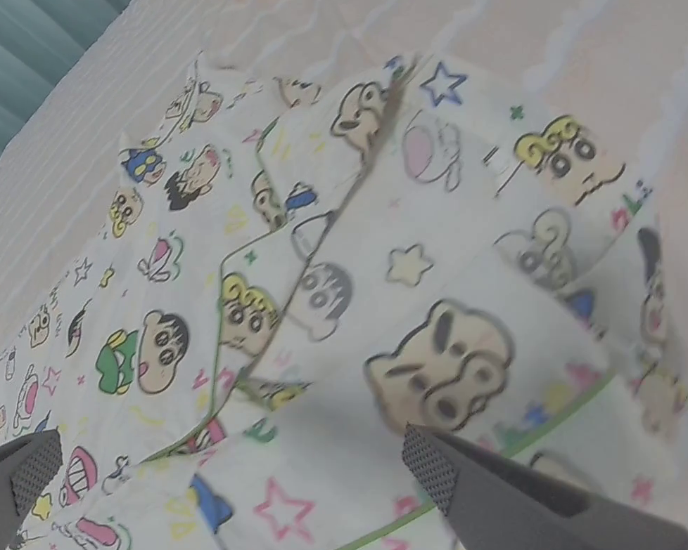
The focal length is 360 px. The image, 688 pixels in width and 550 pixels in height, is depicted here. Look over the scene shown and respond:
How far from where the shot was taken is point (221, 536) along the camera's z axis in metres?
0.126

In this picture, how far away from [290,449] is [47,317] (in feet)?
1.005

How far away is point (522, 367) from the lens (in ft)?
0.403

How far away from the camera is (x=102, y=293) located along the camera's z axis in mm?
258

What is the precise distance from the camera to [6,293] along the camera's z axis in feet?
1.181

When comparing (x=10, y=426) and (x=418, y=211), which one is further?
(x=10, y=426)

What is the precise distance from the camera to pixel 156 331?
210 mm

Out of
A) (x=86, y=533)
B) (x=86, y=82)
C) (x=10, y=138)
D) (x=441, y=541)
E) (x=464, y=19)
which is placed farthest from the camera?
(x=10, y=138)

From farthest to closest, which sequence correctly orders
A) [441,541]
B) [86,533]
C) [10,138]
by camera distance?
[10,138]
[86,533]
[441,541]

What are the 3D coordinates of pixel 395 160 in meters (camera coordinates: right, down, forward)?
(0.031, -0.063, 0.206)

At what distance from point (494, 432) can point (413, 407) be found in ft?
0.094

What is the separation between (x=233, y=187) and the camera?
0.240 meters

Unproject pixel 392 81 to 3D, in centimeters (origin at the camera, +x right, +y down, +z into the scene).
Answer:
(3.2, -10.6, 19.4)

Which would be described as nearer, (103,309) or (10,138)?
(103,309)

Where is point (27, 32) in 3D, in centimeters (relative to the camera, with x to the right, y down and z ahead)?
(-110.2, -93.1, 82.9)

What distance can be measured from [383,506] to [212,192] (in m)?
0.222

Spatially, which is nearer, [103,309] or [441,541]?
[441,541]

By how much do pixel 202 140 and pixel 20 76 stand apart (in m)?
1.421

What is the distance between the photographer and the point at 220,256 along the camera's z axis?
219 mm

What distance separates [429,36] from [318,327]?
222 millimetres

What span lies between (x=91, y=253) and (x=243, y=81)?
0.701ft

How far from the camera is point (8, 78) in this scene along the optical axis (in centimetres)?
86.7

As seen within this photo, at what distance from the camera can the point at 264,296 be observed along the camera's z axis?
7.62 inches
